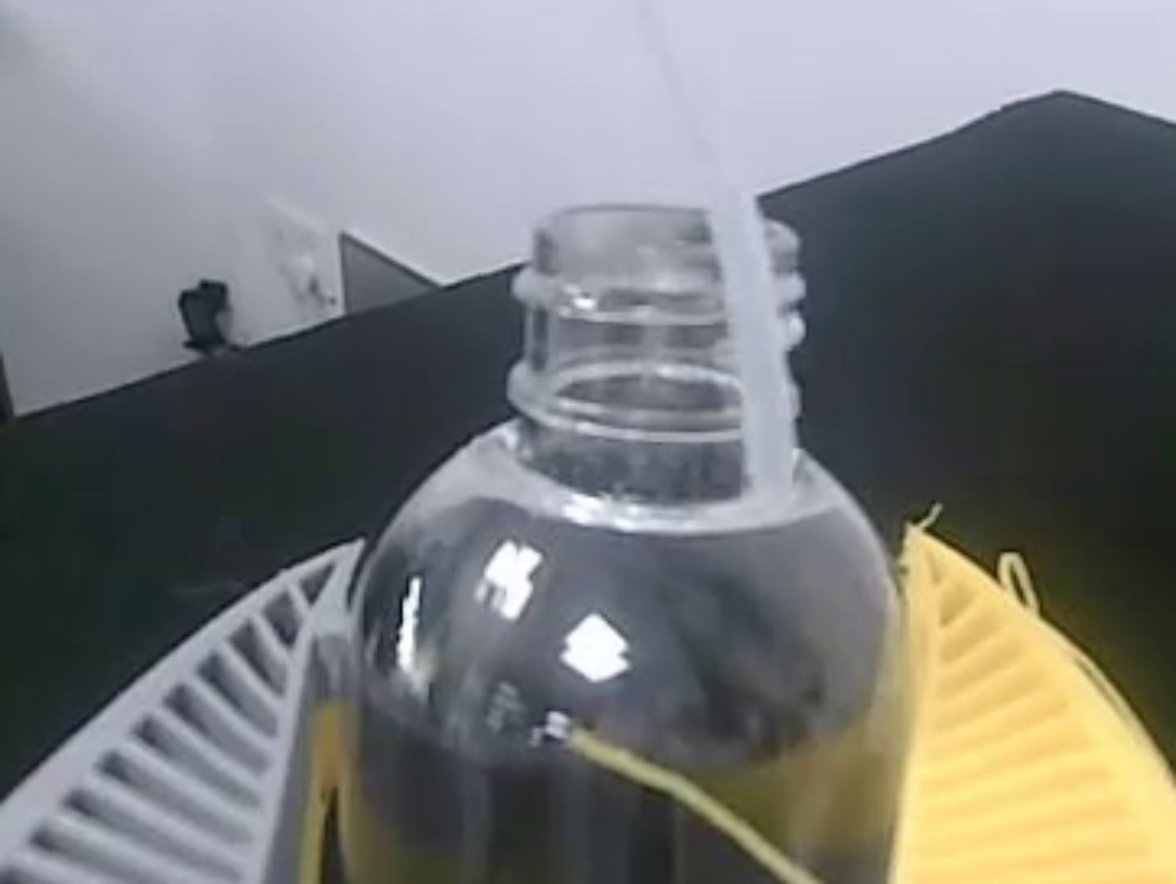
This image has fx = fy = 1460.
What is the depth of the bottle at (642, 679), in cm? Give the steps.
Physical size ≈ 4.1 cm
Edge pixels: (352, 679), (904, 679)
Apparent size = 904 - 352 = 552 px
Distance = focal length * physical size / apparent size = 1460 * 4.1 / 552 = 10.8 cm
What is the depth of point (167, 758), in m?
0.101
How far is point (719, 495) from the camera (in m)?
0.106
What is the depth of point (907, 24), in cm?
79.7
